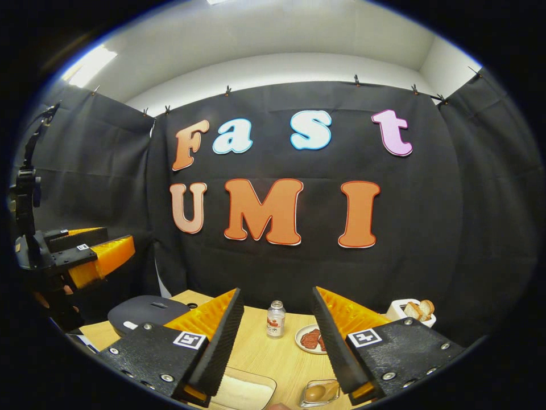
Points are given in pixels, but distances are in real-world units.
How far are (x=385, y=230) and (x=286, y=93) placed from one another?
0.871 meters

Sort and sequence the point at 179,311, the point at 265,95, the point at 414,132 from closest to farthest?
1. the point at 179,311
2. the point at 414,132
3. the point at 265,95

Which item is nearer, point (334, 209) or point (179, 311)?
point (179, 311)

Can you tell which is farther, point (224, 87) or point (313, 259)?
point (224, 87)

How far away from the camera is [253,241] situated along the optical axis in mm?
781

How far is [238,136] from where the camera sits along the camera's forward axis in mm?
813

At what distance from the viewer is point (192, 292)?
812mm

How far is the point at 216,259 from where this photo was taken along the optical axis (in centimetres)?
82.7

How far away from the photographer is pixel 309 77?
77.3 cm

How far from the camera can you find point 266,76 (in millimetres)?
818

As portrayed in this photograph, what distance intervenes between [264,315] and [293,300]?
0.504 feet

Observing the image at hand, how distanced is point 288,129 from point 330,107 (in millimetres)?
244

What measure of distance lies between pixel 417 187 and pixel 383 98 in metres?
0.544

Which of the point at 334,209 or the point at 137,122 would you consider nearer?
the point at 334,209

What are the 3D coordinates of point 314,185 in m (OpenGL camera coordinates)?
(0.170, 0.088, -0.723)

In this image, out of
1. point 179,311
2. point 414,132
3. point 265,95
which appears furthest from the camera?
point 265,95

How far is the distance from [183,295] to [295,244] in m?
0.660

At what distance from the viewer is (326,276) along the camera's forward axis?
69.3 cm

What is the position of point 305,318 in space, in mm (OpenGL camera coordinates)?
(137, -543, -622)

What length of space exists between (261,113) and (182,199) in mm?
639

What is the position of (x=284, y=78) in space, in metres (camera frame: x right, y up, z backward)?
(0.060, 0.814, -0.800)

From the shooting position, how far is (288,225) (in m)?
0.745

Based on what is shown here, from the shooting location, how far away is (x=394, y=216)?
0.629m
